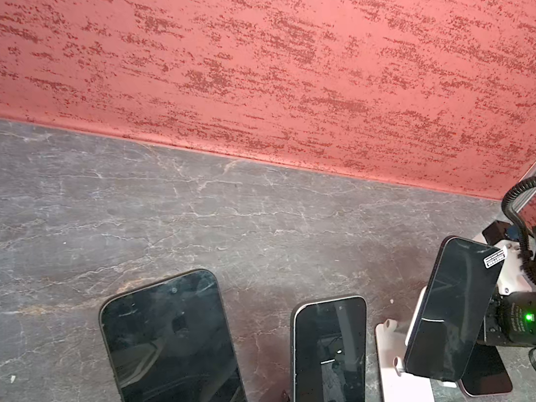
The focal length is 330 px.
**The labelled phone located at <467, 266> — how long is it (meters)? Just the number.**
0.146

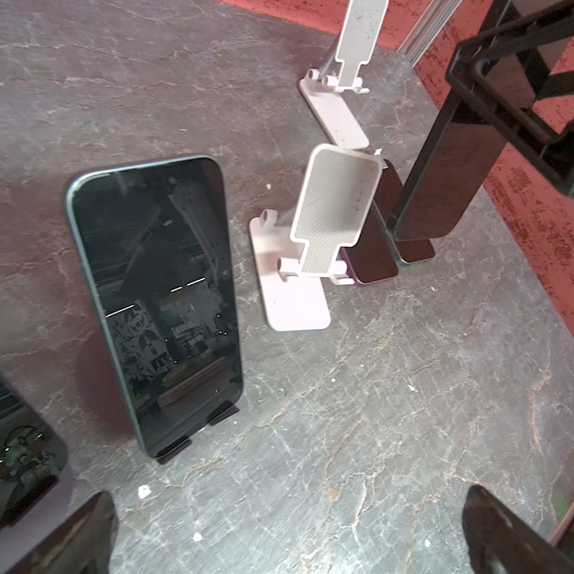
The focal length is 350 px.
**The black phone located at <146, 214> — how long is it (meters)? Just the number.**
0.148

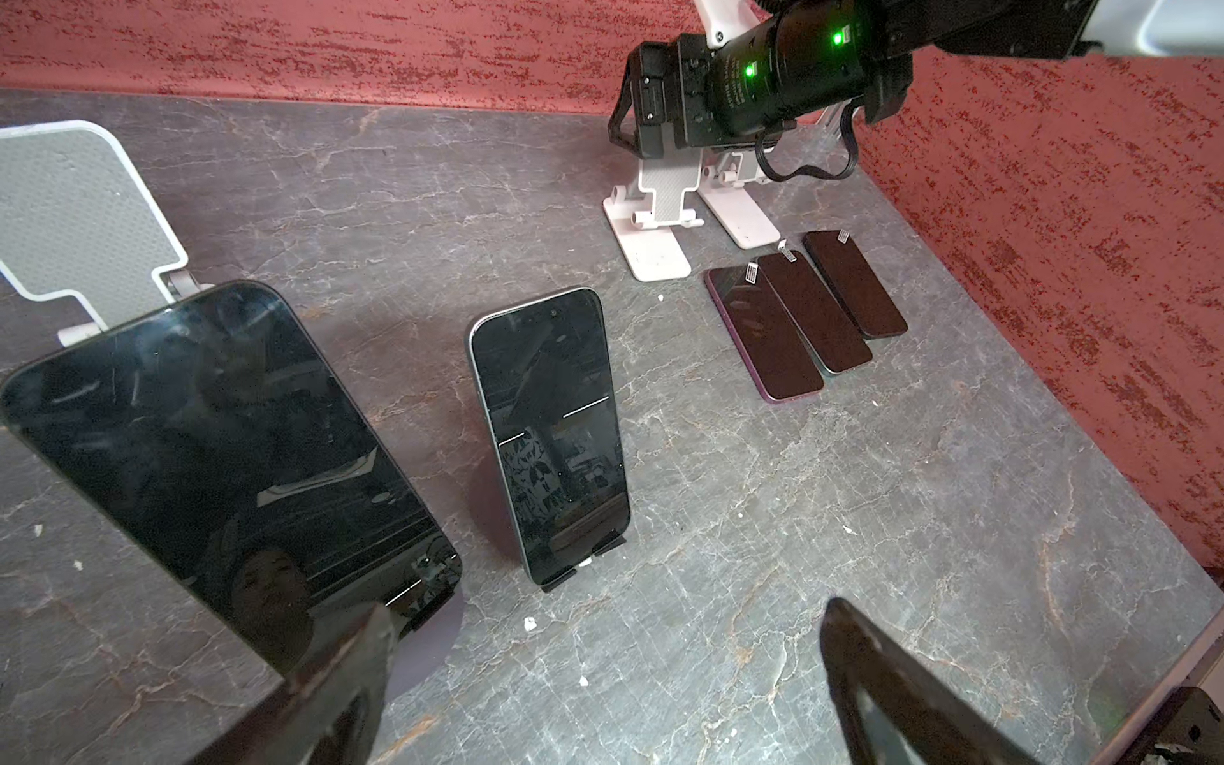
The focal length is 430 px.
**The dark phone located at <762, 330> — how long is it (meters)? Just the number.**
0.144

